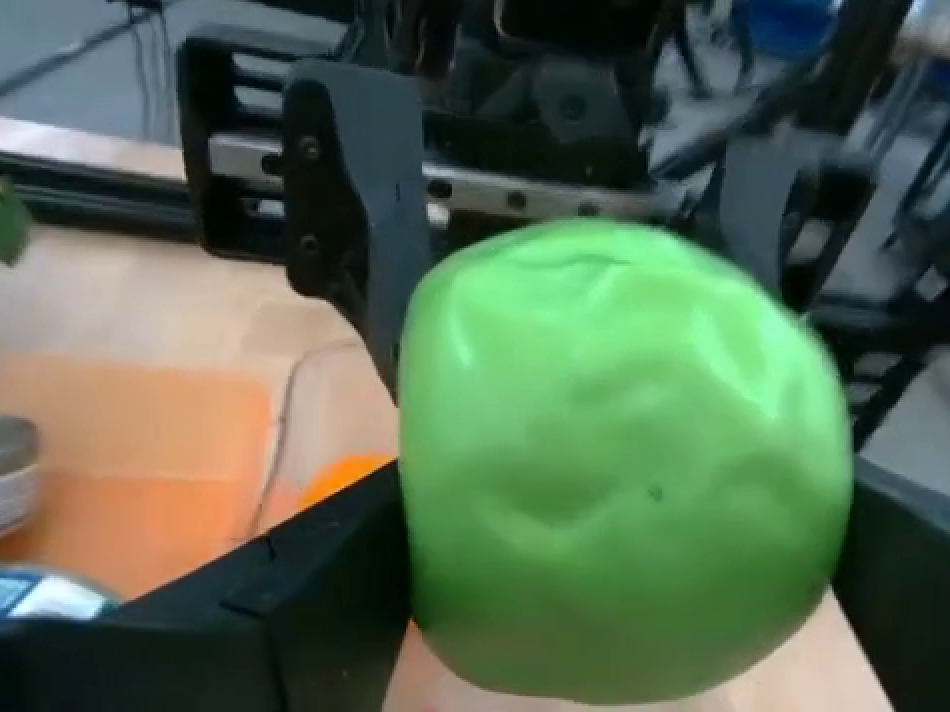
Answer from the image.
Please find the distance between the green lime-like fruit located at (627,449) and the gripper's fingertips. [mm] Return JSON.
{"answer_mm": 33}
